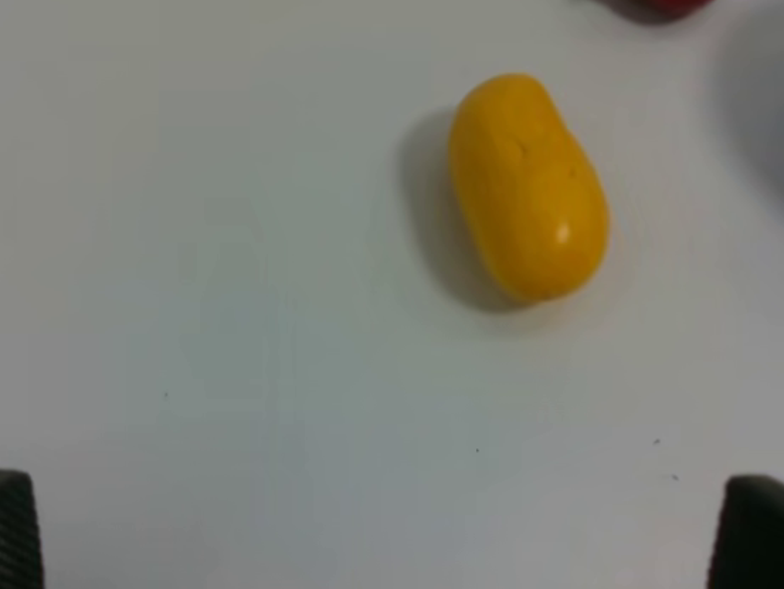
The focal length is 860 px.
For alignment with the mango @ column 533, row 205, the direction of travel is right.
The mango @ column 533, row 205 lies ahead of the gripper tips, along the gripper axis, by 24.4cm.
